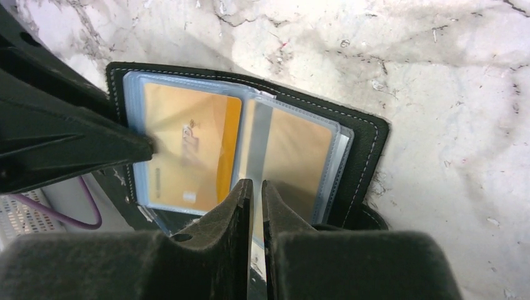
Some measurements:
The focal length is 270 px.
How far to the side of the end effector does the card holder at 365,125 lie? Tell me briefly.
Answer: Around 48 millimeters to the right.
